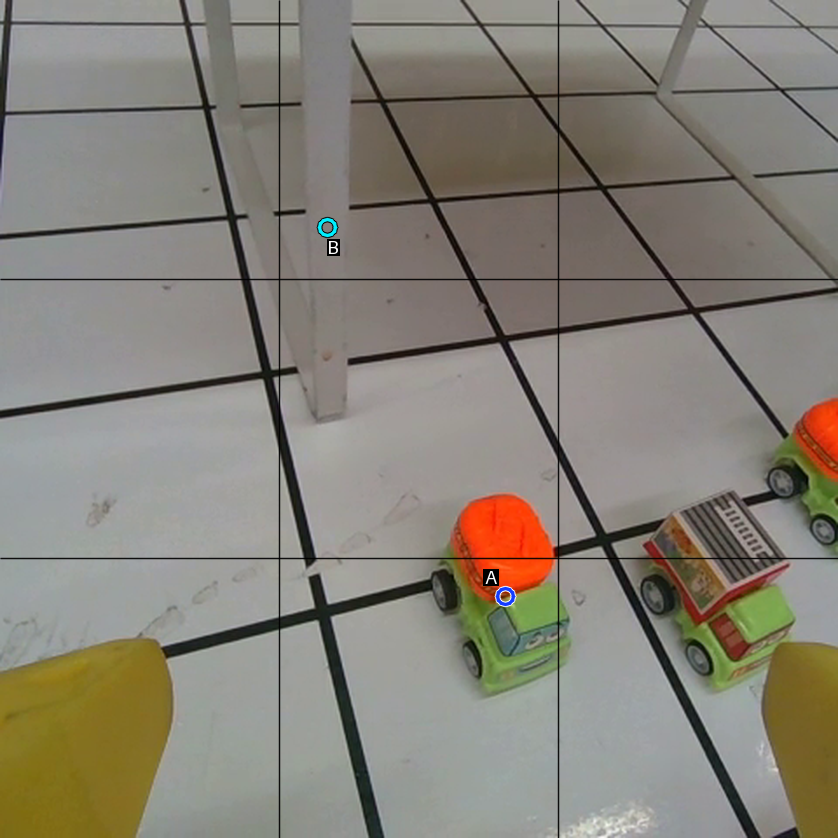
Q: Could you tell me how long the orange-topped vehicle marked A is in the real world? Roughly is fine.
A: ~5 cm.
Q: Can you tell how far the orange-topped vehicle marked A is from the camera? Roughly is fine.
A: ~20 cm.
